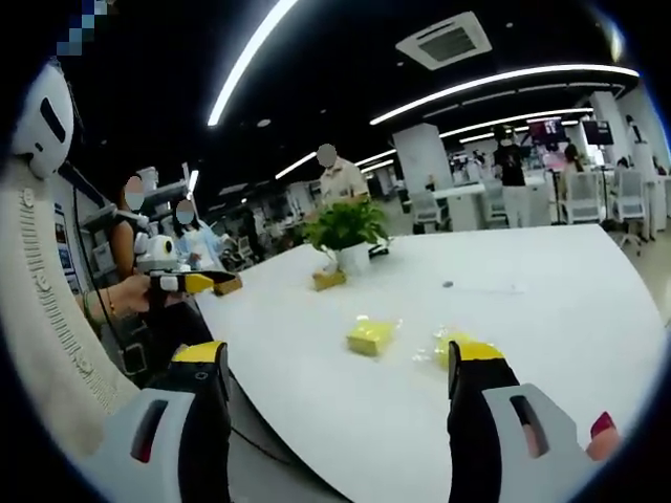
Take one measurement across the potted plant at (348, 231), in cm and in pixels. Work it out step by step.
True size ≈ 27.3 cm
Endpoints: (333, 250), (372, 203)
Size in pixels = √((372 − 333)² + (250 − 203)²) = 61 px
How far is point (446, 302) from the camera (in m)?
0.54
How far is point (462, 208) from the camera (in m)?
2.83
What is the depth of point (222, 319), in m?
0.87
